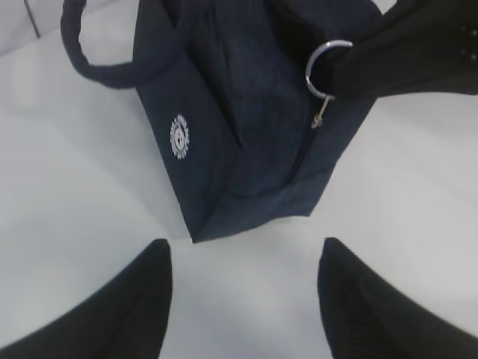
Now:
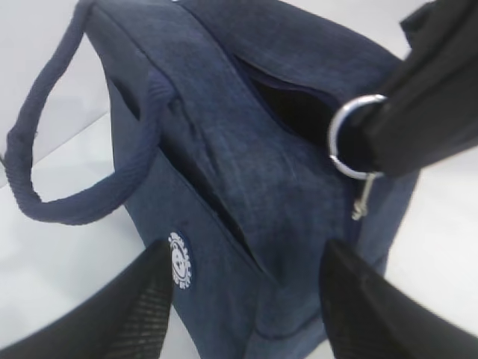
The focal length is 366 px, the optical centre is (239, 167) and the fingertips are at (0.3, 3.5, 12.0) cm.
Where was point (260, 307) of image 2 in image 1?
[234, 174]
